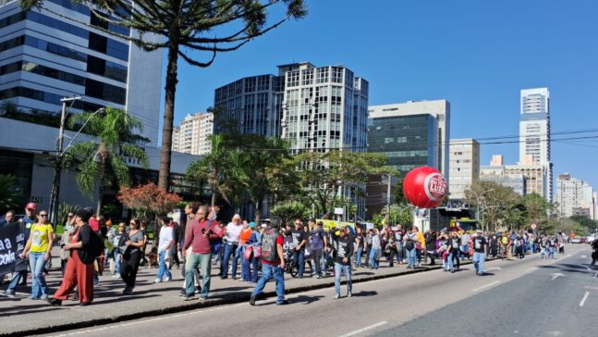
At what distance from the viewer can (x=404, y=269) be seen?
2192cm

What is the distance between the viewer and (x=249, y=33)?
25023 mm

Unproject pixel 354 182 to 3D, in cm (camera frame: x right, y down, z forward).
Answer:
(506, 131, 4818)

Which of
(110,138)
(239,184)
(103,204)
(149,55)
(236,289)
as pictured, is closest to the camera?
(236,289)

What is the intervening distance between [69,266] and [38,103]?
5311cm

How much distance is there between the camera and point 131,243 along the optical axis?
457 inches

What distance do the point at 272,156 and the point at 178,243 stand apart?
25.0m

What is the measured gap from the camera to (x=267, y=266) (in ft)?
36.2

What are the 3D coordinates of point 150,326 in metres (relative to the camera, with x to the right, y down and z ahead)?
(-2.50, 2.65, 8.72)

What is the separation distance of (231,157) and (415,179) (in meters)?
22.4

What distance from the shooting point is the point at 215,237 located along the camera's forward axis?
1052 cm

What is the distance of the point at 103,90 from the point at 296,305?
56719 millimetres

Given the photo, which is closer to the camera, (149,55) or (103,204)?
(103,204)

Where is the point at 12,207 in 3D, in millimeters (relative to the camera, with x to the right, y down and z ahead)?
(-21768, 2986, 39090)

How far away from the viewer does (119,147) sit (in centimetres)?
3642

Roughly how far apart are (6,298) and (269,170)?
32675 mm

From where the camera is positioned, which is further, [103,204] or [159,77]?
[159,77]

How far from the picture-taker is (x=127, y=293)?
37.7ft

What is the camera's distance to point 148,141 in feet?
160

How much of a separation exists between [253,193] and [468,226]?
19.1m

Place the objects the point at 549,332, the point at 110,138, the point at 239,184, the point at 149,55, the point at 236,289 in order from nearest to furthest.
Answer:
the point at 549,332 < the point at 236,289 < the point at 110,138 < the point at 239,184 < the point at 149,55

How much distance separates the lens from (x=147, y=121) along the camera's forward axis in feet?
219

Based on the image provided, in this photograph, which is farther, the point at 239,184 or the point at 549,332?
the point at 239,184
